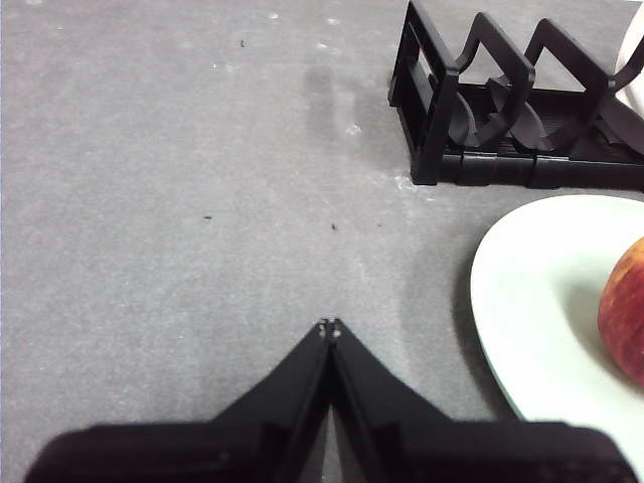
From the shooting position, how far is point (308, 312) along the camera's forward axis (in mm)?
227

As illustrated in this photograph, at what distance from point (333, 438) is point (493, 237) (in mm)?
132

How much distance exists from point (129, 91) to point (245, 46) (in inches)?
5.09

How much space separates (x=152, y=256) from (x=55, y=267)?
4.6cm

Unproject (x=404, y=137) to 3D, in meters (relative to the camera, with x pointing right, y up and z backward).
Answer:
(0.057, 0.081, -0.352)

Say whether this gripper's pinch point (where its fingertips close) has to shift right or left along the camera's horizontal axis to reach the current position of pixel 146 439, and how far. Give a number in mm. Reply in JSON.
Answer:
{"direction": "left", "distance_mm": 22}

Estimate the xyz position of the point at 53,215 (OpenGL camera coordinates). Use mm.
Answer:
(-154, 15, -257)

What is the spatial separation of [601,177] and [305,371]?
0.31 meters

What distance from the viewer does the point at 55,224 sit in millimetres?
252

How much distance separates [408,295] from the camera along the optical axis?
0.24 metres

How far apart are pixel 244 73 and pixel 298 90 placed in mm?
52

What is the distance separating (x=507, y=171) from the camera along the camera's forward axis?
31.5 cm

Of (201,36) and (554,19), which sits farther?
(554,19)

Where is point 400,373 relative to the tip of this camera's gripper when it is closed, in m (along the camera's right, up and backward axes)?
(0.033, -0.033, -0.076)

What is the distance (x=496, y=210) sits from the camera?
0.30 meters

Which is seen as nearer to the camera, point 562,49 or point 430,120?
point 430,120

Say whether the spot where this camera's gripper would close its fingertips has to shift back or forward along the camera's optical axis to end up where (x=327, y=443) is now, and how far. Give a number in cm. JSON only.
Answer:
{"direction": "forward", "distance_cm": 5.0}

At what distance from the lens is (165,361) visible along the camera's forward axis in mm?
202

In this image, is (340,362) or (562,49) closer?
(340,362)

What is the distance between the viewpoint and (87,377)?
193 mm

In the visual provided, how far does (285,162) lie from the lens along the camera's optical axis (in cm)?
31.4

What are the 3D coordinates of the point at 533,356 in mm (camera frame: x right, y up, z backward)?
(96, -54, -217)

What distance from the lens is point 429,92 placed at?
0.32 meters

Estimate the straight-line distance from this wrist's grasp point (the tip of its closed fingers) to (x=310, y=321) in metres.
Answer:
0.09

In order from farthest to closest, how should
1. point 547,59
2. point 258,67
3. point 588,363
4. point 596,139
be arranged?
point 547,59 → point 258,67 → point 596,139 → point 588,363

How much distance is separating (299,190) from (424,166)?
0.09 meters

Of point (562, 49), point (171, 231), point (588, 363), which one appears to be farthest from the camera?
point (562, 49)
